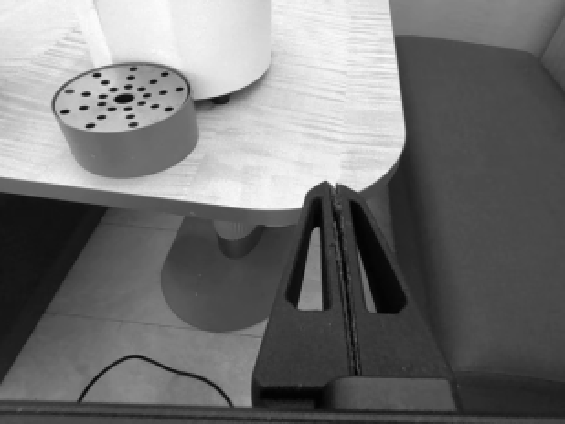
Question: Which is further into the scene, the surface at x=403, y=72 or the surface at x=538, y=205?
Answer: The surface at x=403, y=72

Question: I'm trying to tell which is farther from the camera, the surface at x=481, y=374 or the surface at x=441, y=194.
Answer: The surface at x=441, y=194

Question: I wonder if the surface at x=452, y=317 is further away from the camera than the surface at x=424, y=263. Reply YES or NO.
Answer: NO

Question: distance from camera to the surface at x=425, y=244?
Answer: About 72 centimetres

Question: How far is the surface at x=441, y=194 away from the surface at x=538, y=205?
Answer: About 20 centimetres

